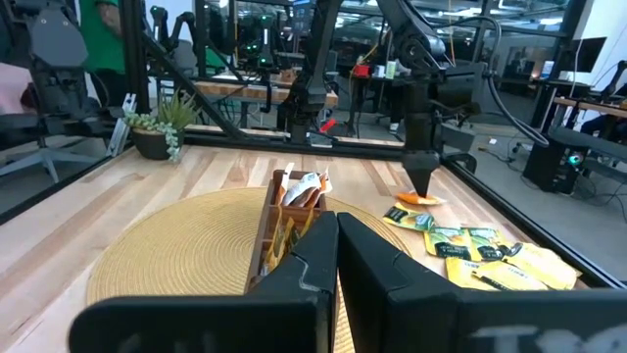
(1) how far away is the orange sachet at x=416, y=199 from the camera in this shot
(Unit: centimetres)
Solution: About 55.8 centimetres.
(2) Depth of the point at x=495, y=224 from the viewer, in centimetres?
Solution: About 51.5 centimetres.
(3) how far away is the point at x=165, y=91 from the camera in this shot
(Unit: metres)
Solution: About 0.727 metres.
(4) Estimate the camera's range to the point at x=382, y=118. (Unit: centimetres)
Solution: About 452.0 centimetres.
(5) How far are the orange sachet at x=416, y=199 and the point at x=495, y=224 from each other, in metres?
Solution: About 0.128 metres.
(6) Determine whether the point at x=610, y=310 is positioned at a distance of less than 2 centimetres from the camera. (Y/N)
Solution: N.
